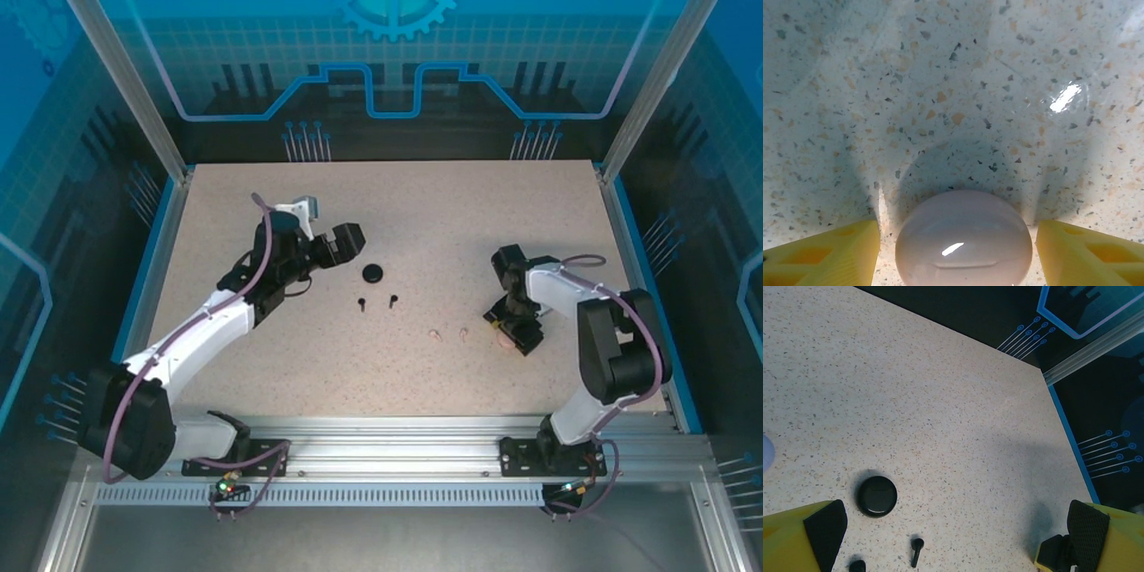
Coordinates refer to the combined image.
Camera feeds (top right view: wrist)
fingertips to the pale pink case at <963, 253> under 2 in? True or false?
true

